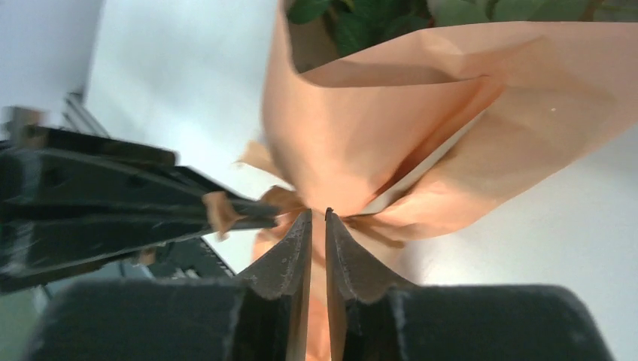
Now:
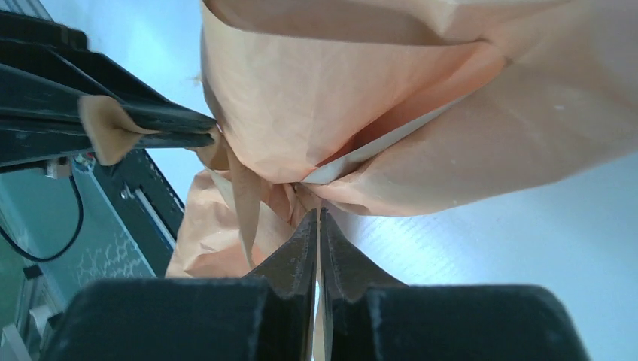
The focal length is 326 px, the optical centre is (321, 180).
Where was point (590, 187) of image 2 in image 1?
[603, 178]
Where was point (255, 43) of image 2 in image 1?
[335, 97]
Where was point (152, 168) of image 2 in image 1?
[203, 246]
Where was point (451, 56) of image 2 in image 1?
[466, 88]
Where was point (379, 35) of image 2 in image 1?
[415, 81]
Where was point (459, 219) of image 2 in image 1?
[499, 231]
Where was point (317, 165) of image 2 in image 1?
[374, 194]
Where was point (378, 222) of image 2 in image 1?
[427, 250]
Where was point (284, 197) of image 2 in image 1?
hidden
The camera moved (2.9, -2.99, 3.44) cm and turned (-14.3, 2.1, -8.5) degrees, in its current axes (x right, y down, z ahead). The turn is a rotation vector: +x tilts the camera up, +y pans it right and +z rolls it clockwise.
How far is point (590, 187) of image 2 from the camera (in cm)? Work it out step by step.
In image 1: (603, 178)
Lens distortion: small
Corrected for the turn = (603, 178) rotated by (14.3, -2.1, 8.5) degrees = (590, 138)
Disparity in y = 138 − 187 = -49 px
Pixels from centre = 138 − 180 = -42 px
Depth = (focal length × move down − pixels from centre × move ahead) / disparity = (326 × (-2.99) − (-42) × 3.44) / (-49) = (-974.74 − (-144.48)) / (-49) = -830.26 / (-49) = 16.9 cm
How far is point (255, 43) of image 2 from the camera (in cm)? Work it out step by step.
In image 1: (335, 97)
Lens distortion: small
Corrected for the turn = (335, 97) rotated by (14.3, -2.1, 8.5) degrees = (344, 5)
Disparity in x = 344 − 255 = 89 px
Pixels from centre = 344 − 321 = 23 px
Depth = (focal length × move right − pixels from centre × move ahead) / disparity = (326 × 2.9 − 23 × 3.44) / 89 = (945.4 − 79.12) / 89 = 866.28 / 89 = 9.7 cm
